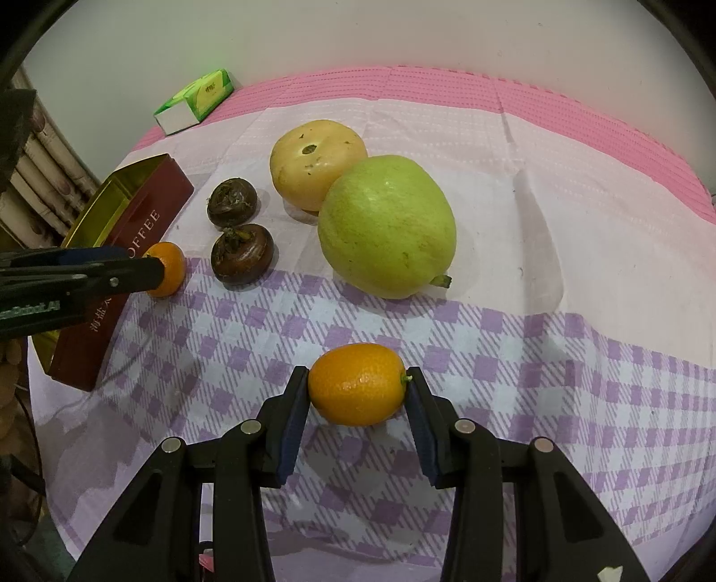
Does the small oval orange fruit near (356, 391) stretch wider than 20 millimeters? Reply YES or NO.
YES.
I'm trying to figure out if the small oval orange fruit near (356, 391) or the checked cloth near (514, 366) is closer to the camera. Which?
The small oval orange fruit.
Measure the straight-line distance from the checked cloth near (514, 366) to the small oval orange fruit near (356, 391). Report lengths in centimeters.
Around 8.3 centimeters.
